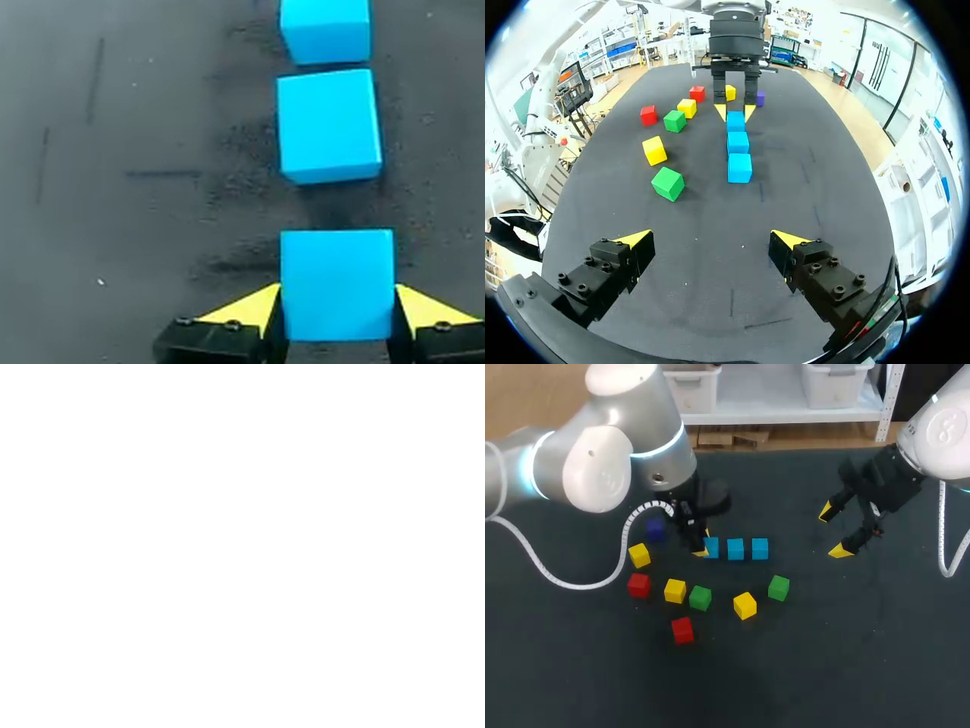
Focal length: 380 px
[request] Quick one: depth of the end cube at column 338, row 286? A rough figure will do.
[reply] 10 centimetres
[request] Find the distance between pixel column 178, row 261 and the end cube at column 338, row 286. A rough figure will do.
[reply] 7 centimetres
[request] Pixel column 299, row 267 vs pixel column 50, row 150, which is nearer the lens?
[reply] pixel column 299, row 267
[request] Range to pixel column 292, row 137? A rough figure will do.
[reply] 11 centimetres
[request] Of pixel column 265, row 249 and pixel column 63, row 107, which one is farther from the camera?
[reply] pixel column 63, row 107
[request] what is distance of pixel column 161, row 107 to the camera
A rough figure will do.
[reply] 16 centimetres
